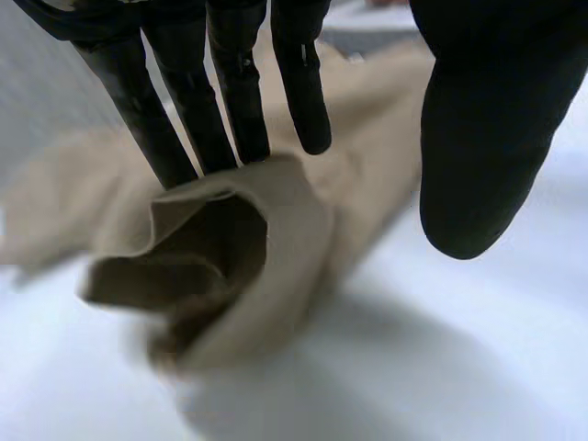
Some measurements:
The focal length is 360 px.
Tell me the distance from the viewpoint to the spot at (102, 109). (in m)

0.675m

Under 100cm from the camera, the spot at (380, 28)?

yes

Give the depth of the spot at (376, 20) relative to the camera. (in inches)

24.3in

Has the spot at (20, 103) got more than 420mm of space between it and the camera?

yes

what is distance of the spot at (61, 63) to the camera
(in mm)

618mm

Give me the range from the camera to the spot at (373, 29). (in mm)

584mm

